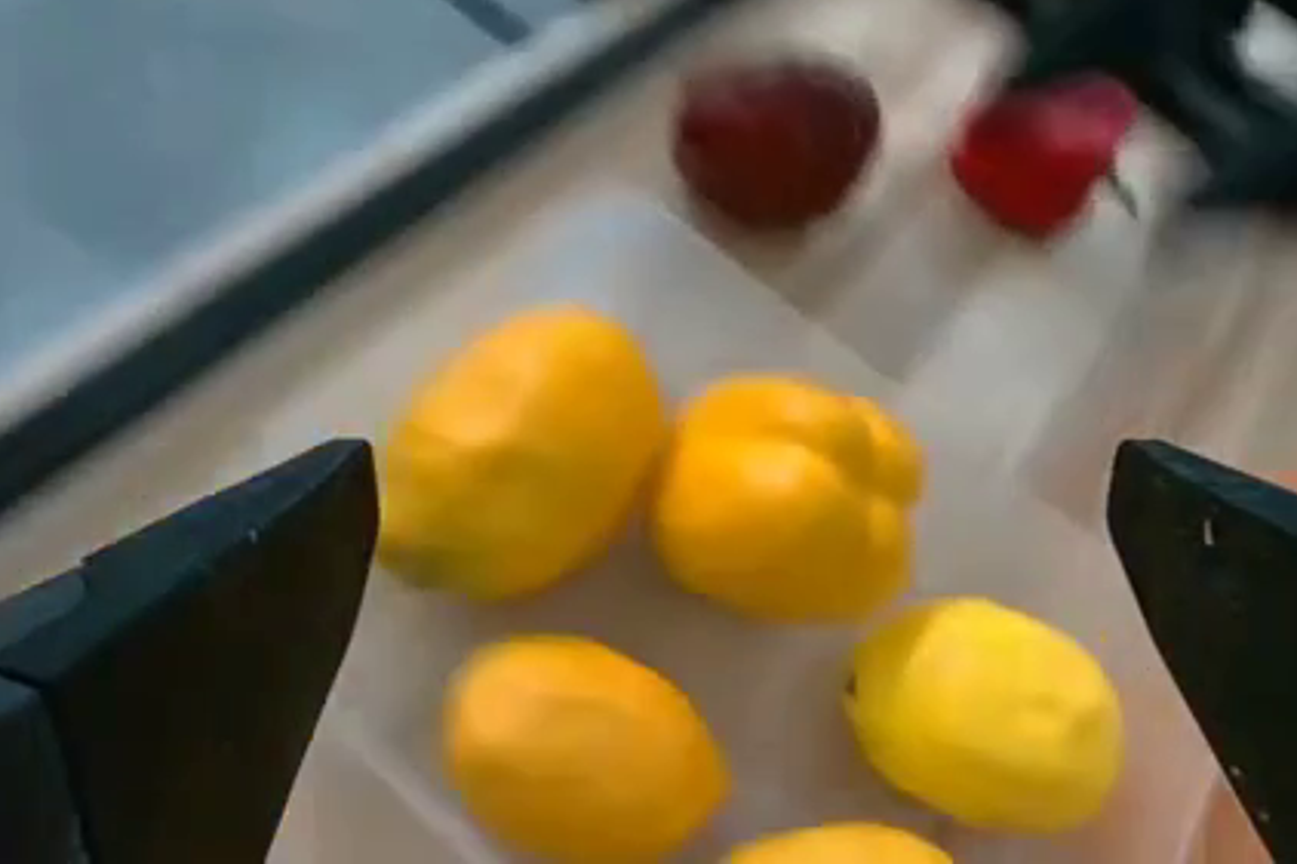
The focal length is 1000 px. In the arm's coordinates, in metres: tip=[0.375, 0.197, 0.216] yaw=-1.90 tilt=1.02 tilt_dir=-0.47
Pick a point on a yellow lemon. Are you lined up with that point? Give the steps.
Yellow lemon: at (585, 767)
Where the gripper would land, going straight down: (551, 813)
Offset right in the picture: about 0.007 m
Offset up in the picture: about 0.010 m
Picture right, in the arm's axes = (cos(yaw), sin(yaw)) = (cos(-1.90), sin(-1.90)) = (-0.323, -0.946)
Picture up, in the arm's axes = (-sin(yaw), cos(yaw)) = (0.946, -0.323)
Move = offset right * picture right + offset up * picture up = 0.007 * (-0.323, -0.946) + 0.010 * (0.946, -0.323) = (0.007, -0.010) m
Target = tip + move = (0.375, 0.197) + (0.007, -0.010) = (0.382, 0.187) m
Distance to move = sqrt(0.007^2 + (-0.010)^2) = 0.012 m
Lined up (within 0.02 m)? 0.012 < 0.02, so yes
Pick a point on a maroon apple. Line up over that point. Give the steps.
Maroon apple: at (776, 115)
Where the gripper would land, going straight down: (551, 813)
Offset right in the picture: about 0.071 m
Offset up in the picture: about 0.254 m
Picture right, in the arm's axes = (cos(yaw), sin(yaw)) = (cos(-1.90), sin(-1.90)) = (-0.323, -0.946)
Picture up, in the arm's axes = (-sin(yaw), cos(yaw)) = (0.946, -0.323)
Move = offset right * picture right + offset up * picture up = 0.071 * (-0.323, -0.946) + 0.254 * (0.946, -0.323) = (0.217, -0.149) m
Target = tip + move = (0.375, 0.197) + (0.217, -0.149) = (0.592, 0.048) m
Distance to move = sqrt(0.217^2 + (-0.149)^2) = 0.263 m
Lined up before moving (within 0.02 m)? 0.263 >= 0.02, so no
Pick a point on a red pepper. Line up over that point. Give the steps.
Red pepper: at (1037, 146)
Where the gripper would land, going straight down: (551, 813)
Offset right in the picture: about 0.199 m
Offset up in the picture: about 0.283 m
Picture right, in the arm's axes = (cos(yaw), sin(yaw)) = (cos(-1.90), sin(-1.90)) = (-0.323, -0.946)
Picture up, in the arm's axes = (-sin(yaw), cos(yaw)) = (0.946, -0.323)
Move = offset right * picture right + offset up * picture up = 0.199 * (-0.323, -0.946) + 0.283 * (0.946, -0.323) = (0.203, -0.280) m
Target = tip + move = (0.375, 0.197) + (0.203, -0.280) = (0.578, -0.083) m
Distance to move = sqrt(0.203^2 + (-0.280)^2) = 0.346 m
Lined up before moving (within 0.02 m)? 0.346 >= 0.02, so no
